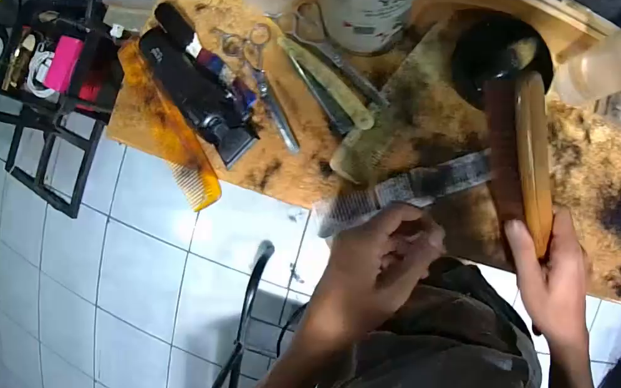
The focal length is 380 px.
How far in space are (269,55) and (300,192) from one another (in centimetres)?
14.7

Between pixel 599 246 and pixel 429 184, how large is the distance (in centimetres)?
22.0

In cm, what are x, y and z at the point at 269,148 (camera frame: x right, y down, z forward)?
(-4.1, -4.5, 38.3)

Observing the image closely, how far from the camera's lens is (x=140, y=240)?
138.0cm

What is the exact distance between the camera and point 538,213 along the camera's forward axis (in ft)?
0.86

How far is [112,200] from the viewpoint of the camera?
1391 millimetres

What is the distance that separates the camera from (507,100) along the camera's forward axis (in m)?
0.24

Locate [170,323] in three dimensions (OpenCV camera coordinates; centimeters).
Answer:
(-56.2, 49.2, 136.3)

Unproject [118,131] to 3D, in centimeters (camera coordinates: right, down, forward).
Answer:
(-23.0, -7.2, 41.0)

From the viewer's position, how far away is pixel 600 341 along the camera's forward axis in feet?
3.65

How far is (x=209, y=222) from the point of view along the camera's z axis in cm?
138.6

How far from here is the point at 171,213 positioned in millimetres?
1368

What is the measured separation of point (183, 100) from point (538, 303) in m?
0.37

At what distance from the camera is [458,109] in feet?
1.18

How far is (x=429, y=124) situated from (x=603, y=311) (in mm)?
1323

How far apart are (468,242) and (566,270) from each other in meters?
0.11

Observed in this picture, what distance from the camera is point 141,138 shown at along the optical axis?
404 millimetres
